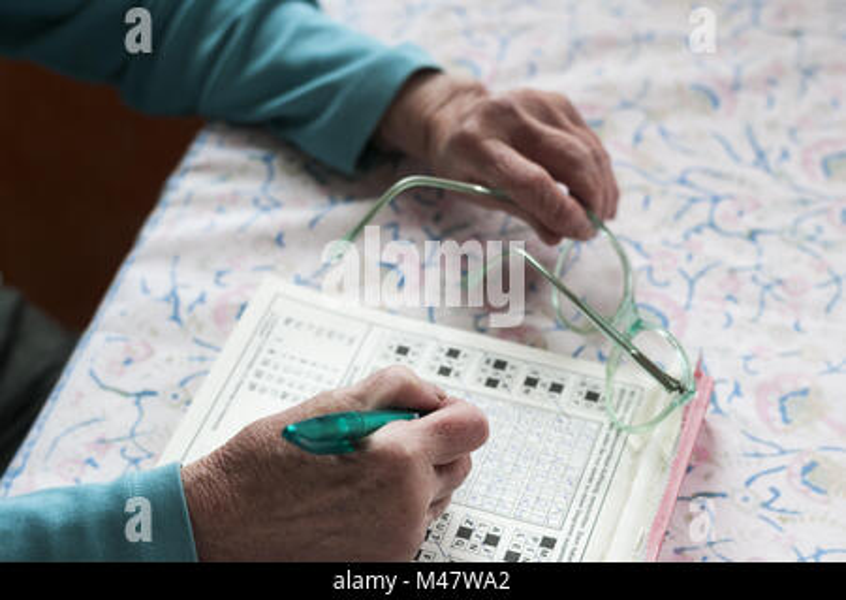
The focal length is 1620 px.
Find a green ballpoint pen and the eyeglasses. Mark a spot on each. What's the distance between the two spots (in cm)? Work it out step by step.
Green ballpoint pen: at (341, 429), depth ≈ 51.8 cm
Eyeglasses: at (610, 322), depth ≈ 61.4 cm
Gap across the image ≈ 10.3 cm
Depth gap = 61.4 − 51.8 = 9.6 cm
Total distance = √(gap across the image² + depth gap²) = √(10.3² + 9.6²) = 14.1 cm
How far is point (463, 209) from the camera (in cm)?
66.7
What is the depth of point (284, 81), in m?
0.69
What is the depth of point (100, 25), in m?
0.69
